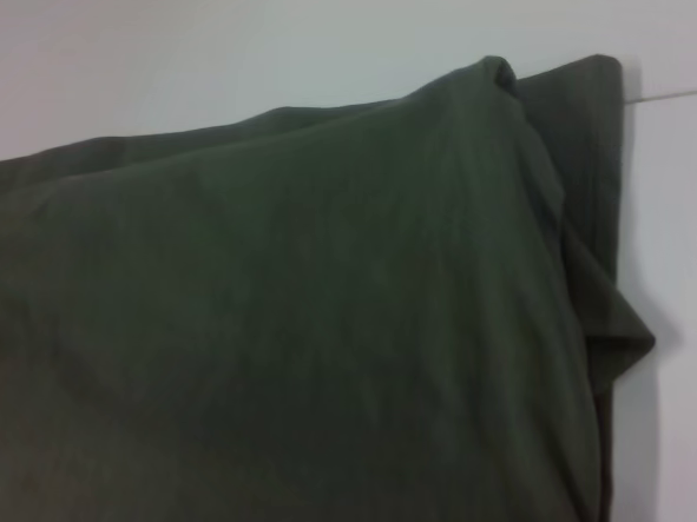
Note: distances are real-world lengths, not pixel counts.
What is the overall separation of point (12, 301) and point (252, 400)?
16.7 cm

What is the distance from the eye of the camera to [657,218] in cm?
26.8

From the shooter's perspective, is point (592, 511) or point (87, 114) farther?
point (87, 114)

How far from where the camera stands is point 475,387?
0.829 feet

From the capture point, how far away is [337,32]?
409mm

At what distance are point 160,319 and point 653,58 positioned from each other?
0.247 meters

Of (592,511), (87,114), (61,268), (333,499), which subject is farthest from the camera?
(87,114)

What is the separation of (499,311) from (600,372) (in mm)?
41

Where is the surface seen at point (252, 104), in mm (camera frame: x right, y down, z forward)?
(-54, -88, 402)

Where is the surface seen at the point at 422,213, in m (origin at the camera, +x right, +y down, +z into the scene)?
(0.031, -0.020, 0.303)

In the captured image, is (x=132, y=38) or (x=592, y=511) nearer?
(x=592, y=511)

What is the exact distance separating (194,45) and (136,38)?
58mm

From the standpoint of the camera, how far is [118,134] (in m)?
0.436

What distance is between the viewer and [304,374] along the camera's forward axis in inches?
11.11

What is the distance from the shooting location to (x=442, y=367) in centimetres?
26.1

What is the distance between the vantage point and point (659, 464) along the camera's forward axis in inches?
8.73

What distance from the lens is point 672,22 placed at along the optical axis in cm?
31.8

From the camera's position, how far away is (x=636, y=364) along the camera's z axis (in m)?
0.242

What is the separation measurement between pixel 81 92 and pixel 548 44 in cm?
30.6

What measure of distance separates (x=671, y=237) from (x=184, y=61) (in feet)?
1.034

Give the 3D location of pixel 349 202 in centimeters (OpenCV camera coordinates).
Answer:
(0.1, -2.7, 32.3)

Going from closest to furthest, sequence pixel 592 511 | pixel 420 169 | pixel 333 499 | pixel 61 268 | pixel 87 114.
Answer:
pixel 592 511 < pixel 333 499 < pixel 420 169 < pixel 61 268 < pixel 87 114
